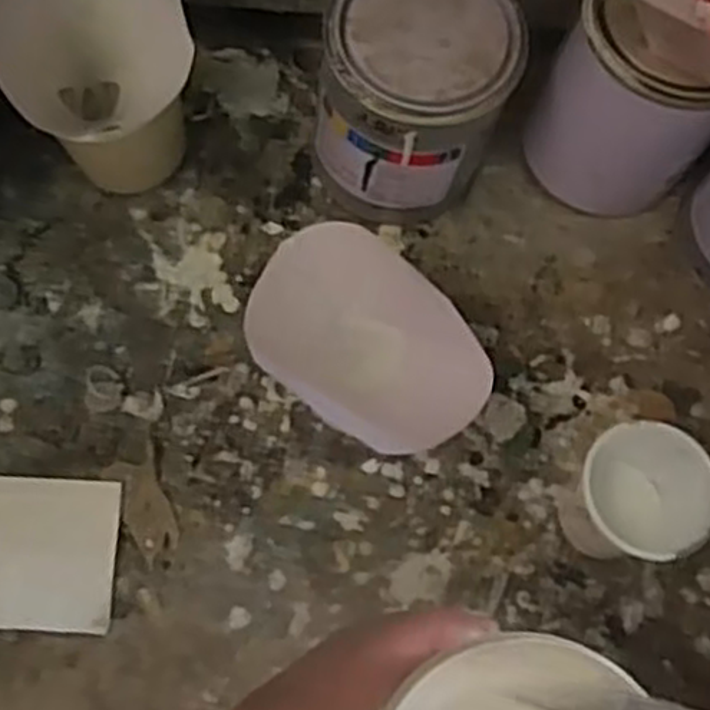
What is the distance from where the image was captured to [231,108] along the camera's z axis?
651mm

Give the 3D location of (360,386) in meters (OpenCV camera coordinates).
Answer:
(0.002, 0.015, 0.487)

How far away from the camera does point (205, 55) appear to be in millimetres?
656

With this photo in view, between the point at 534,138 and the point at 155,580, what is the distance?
354mm

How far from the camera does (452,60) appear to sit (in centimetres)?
52.2

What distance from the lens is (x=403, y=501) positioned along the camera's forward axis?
58.7 cm

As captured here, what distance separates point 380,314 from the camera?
48.6cm

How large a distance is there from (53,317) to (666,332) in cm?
37.6

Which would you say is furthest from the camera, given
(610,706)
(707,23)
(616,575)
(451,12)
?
(616,575)

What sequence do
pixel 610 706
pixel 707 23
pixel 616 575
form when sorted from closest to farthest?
pixel 610 706 → pixel 707 23 → pixel 616 575

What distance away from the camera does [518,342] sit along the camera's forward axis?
61.9cm

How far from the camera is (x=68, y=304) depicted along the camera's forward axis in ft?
1.987

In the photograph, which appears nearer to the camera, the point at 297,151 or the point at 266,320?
the point at 266,320

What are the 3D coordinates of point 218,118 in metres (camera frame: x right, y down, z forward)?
(-0.090, -0.156, 0.647)

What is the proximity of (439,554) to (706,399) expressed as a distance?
0.620 ft

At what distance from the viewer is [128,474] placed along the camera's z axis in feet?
1.883

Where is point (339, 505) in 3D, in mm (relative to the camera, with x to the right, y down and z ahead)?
(-10, 86, 585)

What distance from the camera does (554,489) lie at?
1.961 ft

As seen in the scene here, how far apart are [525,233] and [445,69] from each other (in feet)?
0.509

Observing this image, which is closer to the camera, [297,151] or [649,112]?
[649,112]

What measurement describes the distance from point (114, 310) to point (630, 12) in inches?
13.37

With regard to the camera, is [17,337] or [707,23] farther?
[17,337]

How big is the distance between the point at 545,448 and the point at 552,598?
85 millimetres
